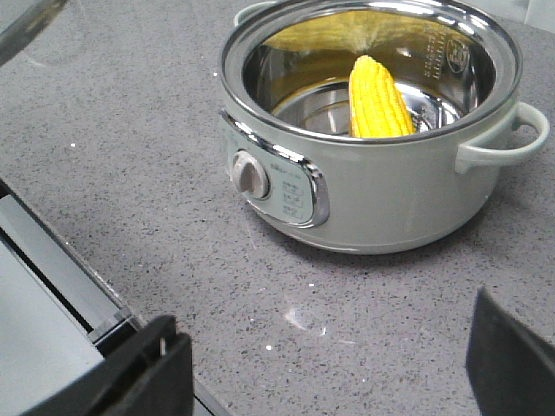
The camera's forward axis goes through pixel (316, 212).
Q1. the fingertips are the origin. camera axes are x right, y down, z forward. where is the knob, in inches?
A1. (-2.1, -2.3, 10.1)

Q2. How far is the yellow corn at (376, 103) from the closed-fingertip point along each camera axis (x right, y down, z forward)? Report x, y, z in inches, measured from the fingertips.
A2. (1.9, -4.9, 11.8)

